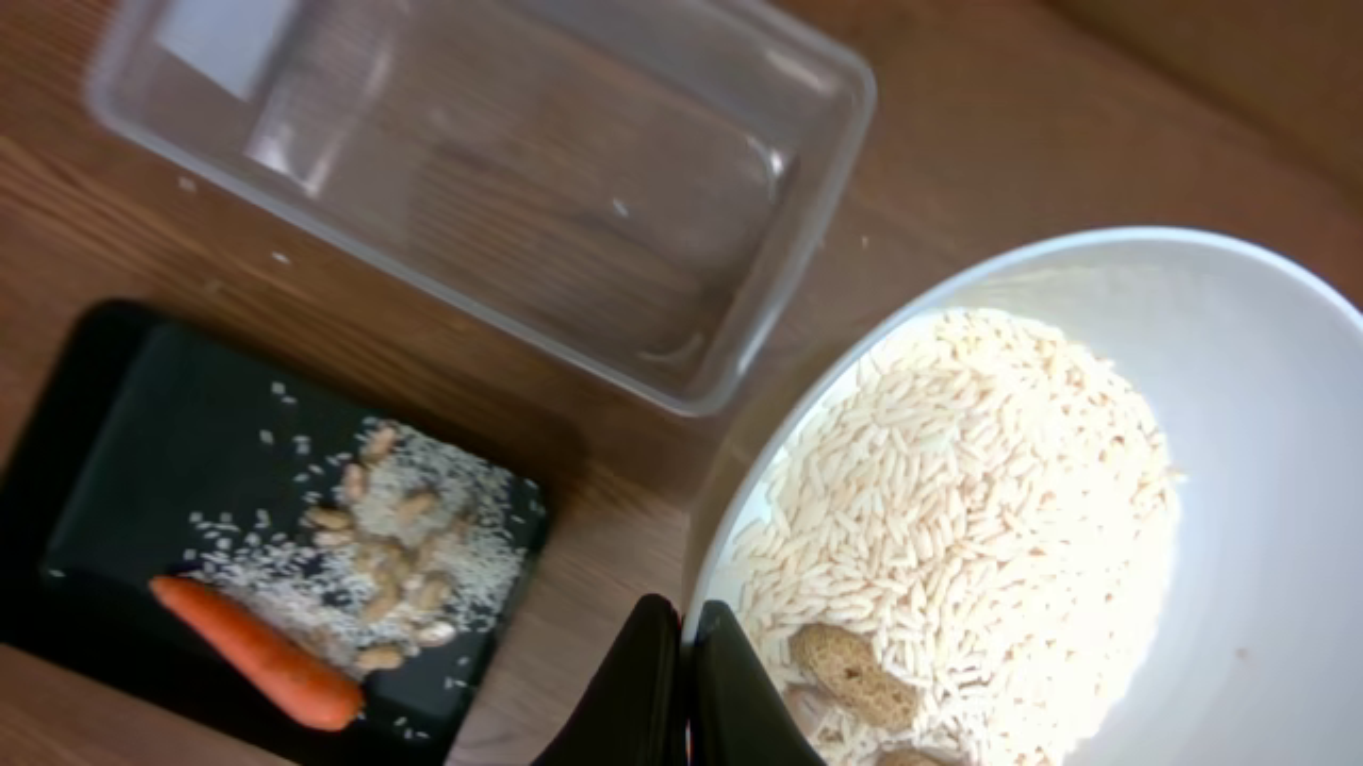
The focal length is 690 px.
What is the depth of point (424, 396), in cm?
40.4
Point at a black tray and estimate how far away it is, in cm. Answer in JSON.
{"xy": [139, 450], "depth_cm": 39.2}
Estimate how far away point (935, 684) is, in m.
0.129
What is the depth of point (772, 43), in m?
0.401
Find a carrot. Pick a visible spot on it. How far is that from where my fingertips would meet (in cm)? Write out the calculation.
Where the fingertips would meet: at (676, 629), depth ≈ 9.5 cm
Carrot: at (294, 679), depth ≈ 37.3 cm
Ahead = object depth - fingertip depth = 37.3 - 9.5 = 27.8 cm
Right of the fingertips ≈ -21.1 cm
Down from the fingertips ≈ 12.7 cm
Distance = sqrt(ahead^2 + right^2 + down^2) = sqrt(27.8^2 + (-21.1)^2 + 12.7^2) = 37.1 cm
